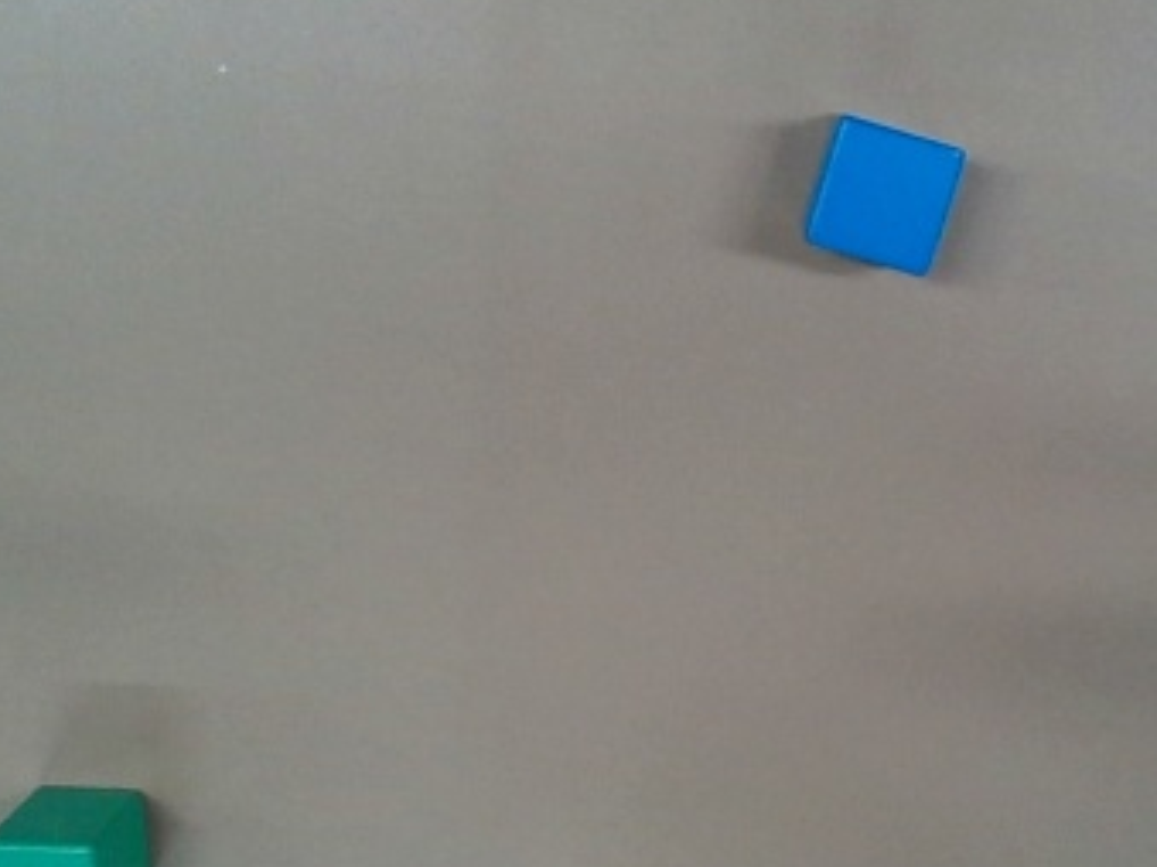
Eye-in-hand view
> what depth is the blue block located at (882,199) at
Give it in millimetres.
Estimated at 498 millimetres.
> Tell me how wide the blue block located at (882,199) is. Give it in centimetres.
Just about 5.0 centimetres.
